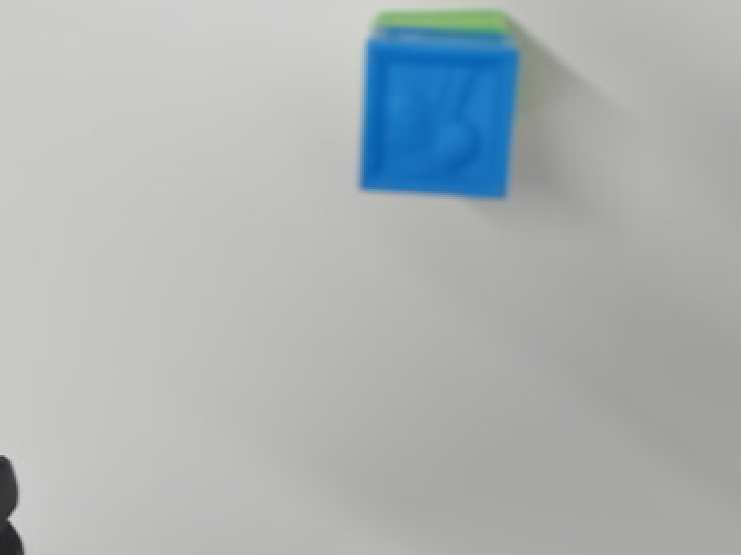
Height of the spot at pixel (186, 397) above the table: 0.0 centimeters
